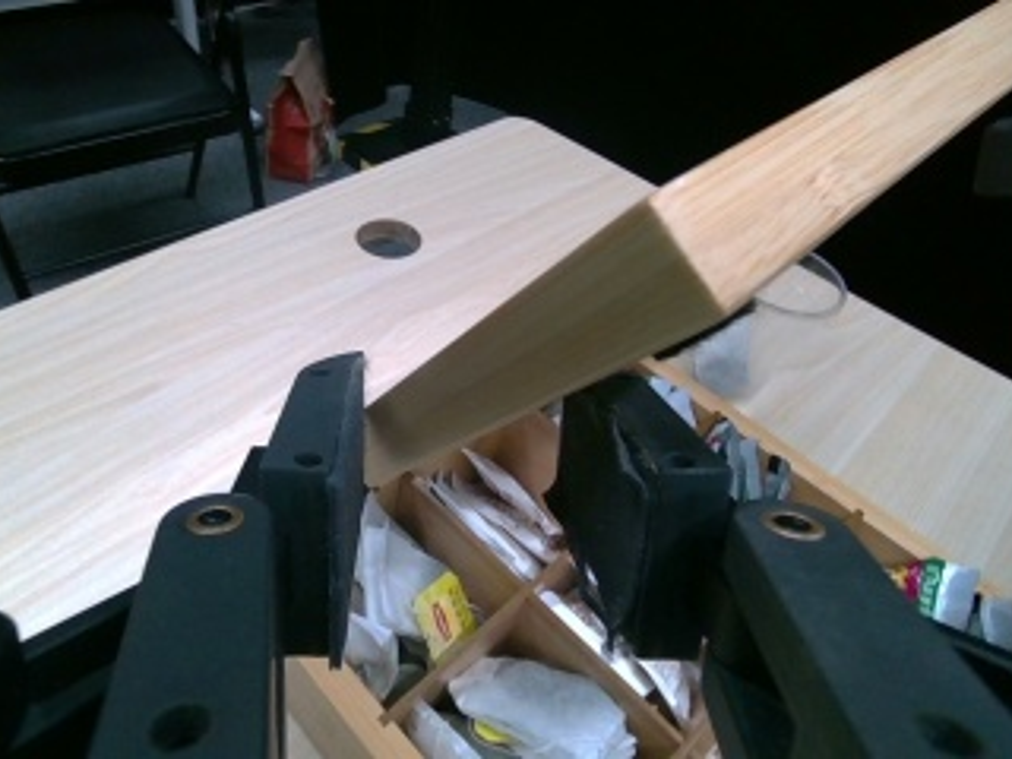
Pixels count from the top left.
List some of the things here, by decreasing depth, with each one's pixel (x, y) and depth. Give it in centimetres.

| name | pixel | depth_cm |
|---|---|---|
| red paper bag | [298, 137] | 156.8 |
| white packet | [675, 396] | 32.7 |
| white packet | [472, 498] | 30.5 |
| white packet | [494, 475] | 30.1 |
| white packet | [494, 539] | 28.8 |
| white packet | [580, 621] | 25.9 |
| white packet | [390, 570] | 25.7 |
| white packet | [675, 681] | 24.5 |
| white packet | [371, 649] | 23.4 |
| white packet | [548, 713] | 22.4 |
| wooden compartment box | [339, 716] | 21.8 |

